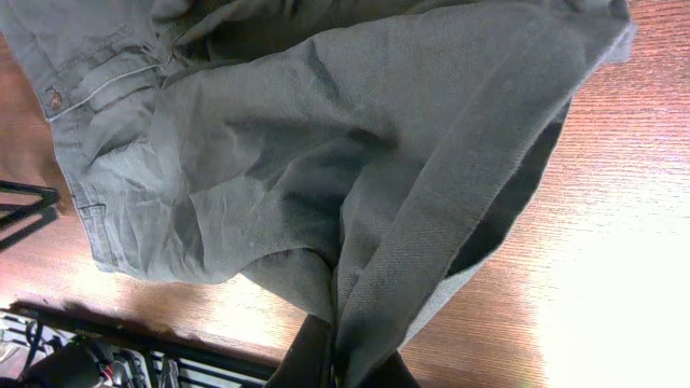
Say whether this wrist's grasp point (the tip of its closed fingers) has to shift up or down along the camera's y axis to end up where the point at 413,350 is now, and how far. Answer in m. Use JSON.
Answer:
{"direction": "down", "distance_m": 0.100}

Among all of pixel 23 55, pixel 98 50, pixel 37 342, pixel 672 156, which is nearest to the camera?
pixel 672 156

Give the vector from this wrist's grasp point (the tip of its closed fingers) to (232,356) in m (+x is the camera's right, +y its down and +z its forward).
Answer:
(-0.119, 0.143, 0.285)

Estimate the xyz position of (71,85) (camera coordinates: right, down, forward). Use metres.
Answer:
(-0.272, -0.108, 0.349)

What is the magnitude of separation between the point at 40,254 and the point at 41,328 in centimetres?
9.7

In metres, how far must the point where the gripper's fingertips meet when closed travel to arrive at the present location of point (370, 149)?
0.149

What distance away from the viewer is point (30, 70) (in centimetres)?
36.9

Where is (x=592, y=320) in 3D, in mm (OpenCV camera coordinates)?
(175, 89, 241)

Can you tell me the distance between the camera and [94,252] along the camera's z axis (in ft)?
1.318

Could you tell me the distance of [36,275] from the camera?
47.9cm

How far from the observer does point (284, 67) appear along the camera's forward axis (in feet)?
0.777

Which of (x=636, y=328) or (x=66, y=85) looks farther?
(x=66, y=85)

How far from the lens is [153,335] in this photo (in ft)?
1.380

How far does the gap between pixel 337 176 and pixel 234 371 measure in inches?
10.39

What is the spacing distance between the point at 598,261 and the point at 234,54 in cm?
30.3

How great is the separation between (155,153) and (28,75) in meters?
0.193

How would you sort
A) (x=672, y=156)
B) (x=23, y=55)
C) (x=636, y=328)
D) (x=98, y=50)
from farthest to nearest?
1. (x=23, y=55)
2. (x=98, y=50)
3. (x=636, y=328)
4. (x=672, y=156)

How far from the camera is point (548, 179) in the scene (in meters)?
0.228

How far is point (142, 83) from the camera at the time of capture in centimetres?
31.6

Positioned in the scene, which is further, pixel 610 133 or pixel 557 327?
pixel 557 327

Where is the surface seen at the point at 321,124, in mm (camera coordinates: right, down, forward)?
(-14, -47, 238)

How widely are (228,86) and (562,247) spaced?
0.263m

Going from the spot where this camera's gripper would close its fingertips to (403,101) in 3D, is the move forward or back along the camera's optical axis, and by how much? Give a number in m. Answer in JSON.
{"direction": "forward", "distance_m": 0.121}

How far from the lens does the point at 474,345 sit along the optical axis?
0.908ft

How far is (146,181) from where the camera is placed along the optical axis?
341 mm

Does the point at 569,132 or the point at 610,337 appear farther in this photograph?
the point at 610,337

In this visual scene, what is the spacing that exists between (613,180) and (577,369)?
0.465 ft
